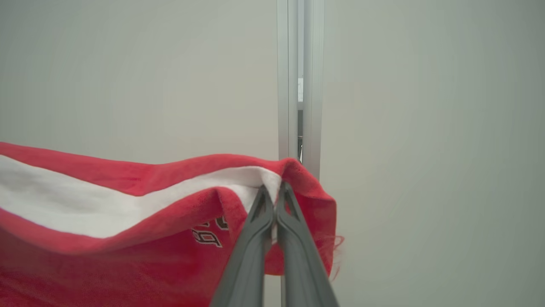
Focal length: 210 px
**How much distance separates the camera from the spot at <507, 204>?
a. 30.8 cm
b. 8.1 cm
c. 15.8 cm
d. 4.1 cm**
a

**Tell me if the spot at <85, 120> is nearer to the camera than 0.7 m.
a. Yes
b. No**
a

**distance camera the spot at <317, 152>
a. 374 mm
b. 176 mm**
a

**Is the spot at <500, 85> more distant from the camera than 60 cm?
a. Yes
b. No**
b

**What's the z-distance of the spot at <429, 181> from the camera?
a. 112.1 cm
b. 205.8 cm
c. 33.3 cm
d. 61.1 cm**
c

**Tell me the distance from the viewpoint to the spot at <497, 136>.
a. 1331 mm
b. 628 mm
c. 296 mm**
c

